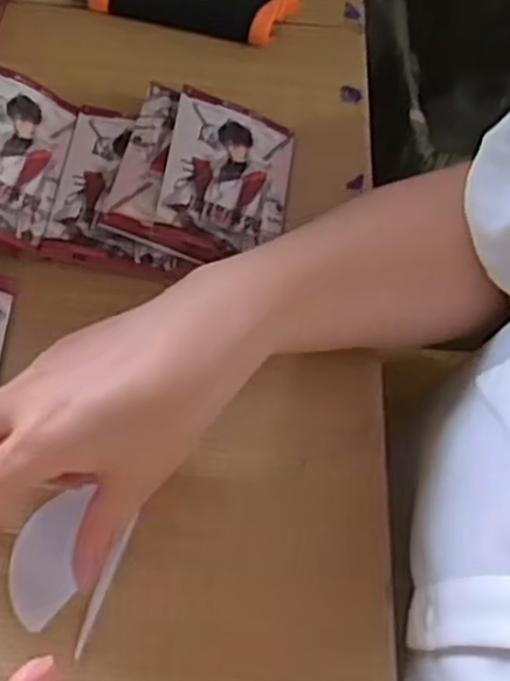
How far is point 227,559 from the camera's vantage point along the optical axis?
403 mm

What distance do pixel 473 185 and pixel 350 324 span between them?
0.097 meters

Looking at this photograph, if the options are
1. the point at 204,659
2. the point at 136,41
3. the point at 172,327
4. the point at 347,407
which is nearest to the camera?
the point at 172,327

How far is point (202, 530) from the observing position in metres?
0.404

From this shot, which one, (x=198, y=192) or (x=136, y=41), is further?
(x=136, y=41)

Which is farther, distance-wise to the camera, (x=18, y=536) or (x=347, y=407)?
(x=347, y=407)

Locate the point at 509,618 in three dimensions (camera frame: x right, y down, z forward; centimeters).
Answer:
(8.8, 9.6, 31.7)

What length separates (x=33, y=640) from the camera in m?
0.374

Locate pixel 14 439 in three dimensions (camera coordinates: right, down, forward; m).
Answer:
(-0.095, 0.038, 0.324)

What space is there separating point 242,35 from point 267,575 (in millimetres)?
326

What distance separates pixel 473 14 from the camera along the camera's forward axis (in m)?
1.162

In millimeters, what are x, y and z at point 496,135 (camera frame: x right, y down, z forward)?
(118, -103, 412)

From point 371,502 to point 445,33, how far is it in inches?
36.69

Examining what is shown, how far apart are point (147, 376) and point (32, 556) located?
0.116 m

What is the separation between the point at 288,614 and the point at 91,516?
105 mm

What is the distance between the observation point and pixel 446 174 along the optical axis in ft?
1.497

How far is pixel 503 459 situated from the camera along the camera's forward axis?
33.8 centimetres

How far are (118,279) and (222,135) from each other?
0.103 meters

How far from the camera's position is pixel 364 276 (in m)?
0.376

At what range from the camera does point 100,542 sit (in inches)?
14.37

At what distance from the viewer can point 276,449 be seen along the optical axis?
0.421 metres

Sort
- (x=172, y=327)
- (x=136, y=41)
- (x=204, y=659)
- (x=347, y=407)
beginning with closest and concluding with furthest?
(x=172, y=327), (x=204, y=659), (x=347, y=407), (x=136, y=41)

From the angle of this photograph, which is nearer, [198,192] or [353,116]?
[198,192]
